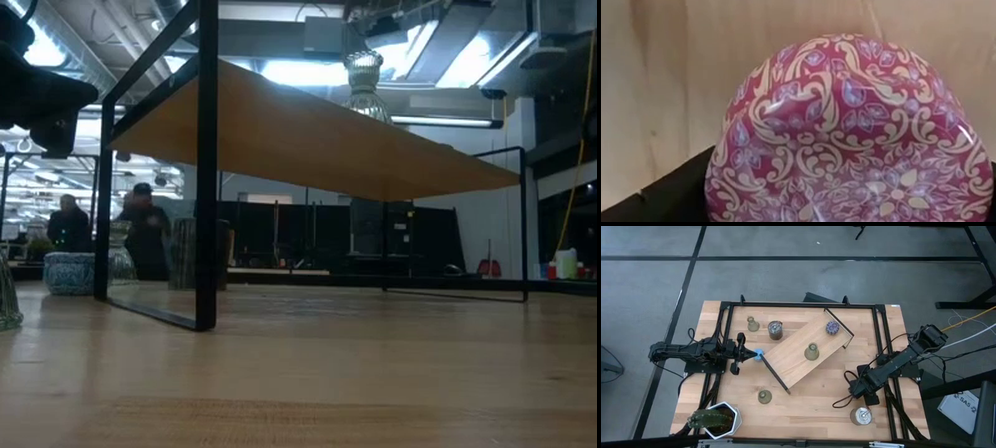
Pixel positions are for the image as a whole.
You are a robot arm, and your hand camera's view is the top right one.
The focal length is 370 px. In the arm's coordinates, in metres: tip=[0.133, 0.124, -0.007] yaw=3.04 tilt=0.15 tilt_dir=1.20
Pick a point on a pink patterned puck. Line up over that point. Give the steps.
Pink patterned puck: pixel (849, 165)
Going straight down, the gripper lands at: (843, 163)
Offset right in the image ~ -0.001 m
Offset up in the image ~ 0.021 m
Image right, in the arm's axes = (cos(yaw), sin(yaw)) = (cos(3.04), sin(3.04)) = (-0.995, 0.101)
Image up, in the arm's axes = (-sin(yaw), cos(yaw)) = (-0.101, -0.995)
Move = offset right * image right + offset up * image up = -0.001 * (-0.995, 0.101) + 0.021 * (-0.101, -0.995) = (-0.001, -0.021) m
Target = tip + move = (0.133, 0.124) + (-0.001, -0.021) = (0.132, 0.103) m
Length of the move = sqrt((-0.001)**2 + (-0.021)**2) = 0.021 m
Lined up before moving (within 0.02 m)? 0.021 >= 0.02, so no
